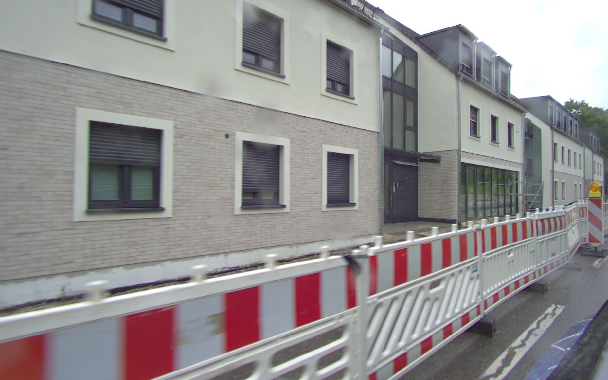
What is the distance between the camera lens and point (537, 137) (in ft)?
81.7

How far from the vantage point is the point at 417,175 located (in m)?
14.7

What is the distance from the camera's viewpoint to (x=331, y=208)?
8420mm

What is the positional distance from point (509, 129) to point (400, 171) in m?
8.37

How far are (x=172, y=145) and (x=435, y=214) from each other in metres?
11.8

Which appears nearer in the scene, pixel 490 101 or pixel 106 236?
pixel 106 236

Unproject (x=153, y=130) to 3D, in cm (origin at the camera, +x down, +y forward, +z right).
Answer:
(-101, 563, -262)

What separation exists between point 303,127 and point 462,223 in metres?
9.07

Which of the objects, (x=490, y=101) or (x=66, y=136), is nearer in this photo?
(x=66, y=136)

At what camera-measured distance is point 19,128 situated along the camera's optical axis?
4.38 metres

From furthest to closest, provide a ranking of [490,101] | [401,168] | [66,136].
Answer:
[490,101], [401,168], [66,136]

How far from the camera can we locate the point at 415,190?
14.7 m

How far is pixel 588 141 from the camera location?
36614 millimetres

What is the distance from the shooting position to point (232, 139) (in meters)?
6.52

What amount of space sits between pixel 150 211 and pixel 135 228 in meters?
0.33

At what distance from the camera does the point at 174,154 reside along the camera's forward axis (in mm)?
5758

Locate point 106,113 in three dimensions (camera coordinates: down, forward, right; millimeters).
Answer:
(-1152, 5051, -3099)

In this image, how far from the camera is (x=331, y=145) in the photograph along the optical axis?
8.44 metres

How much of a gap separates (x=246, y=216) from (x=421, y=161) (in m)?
10.4

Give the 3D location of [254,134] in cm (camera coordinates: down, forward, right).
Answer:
(-113, 685, -105)

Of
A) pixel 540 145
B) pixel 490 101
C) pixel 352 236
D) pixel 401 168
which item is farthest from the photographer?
pixel 540 145

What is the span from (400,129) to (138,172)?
1276 cm

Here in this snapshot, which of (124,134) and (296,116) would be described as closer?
(124,134)
